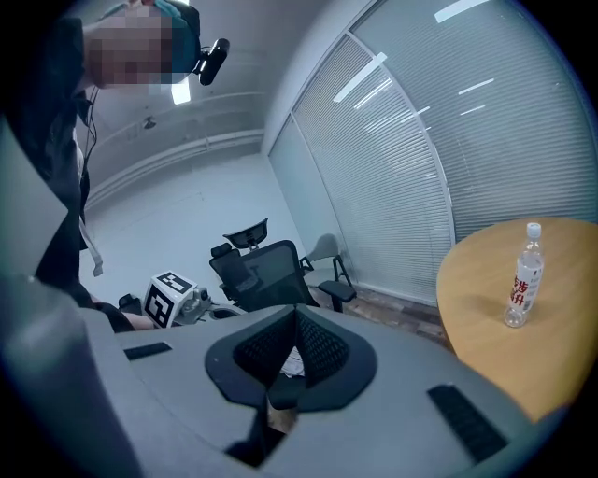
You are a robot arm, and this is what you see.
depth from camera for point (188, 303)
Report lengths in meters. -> about 0.17 m
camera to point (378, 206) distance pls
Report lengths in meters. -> about 1.10 m
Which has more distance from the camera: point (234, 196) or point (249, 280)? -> point (234, 196)
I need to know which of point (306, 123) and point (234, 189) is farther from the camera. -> point (234, 189)
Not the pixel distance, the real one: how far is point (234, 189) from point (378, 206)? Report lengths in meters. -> about 2.28 m
